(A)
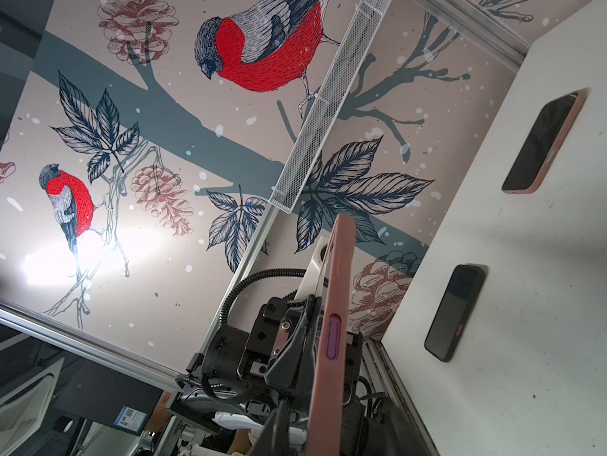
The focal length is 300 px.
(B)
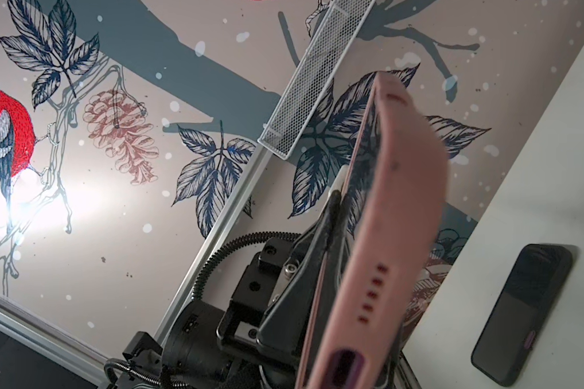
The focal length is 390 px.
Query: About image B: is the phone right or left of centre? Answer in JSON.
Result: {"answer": "right"}
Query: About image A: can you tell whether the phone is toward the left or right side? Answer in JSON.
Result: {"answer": "right"}
